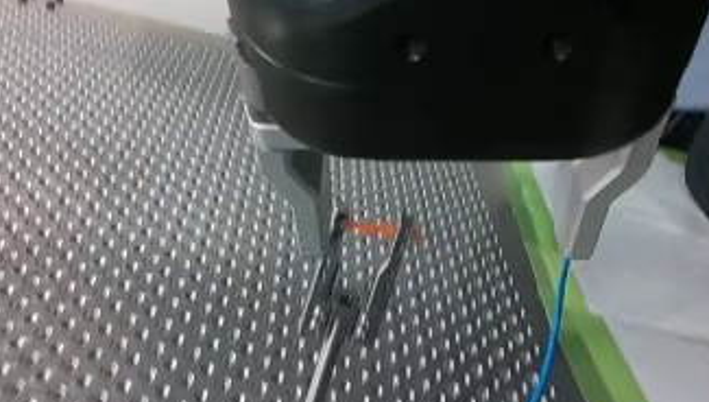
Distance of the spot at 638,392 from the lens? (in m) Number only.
0.453
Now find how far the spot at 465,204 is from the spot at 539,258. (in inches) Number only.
3.6
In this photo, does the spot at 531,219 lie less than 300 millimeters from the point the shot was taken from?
nope
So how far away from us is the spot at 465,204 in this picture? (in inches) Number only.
24.6
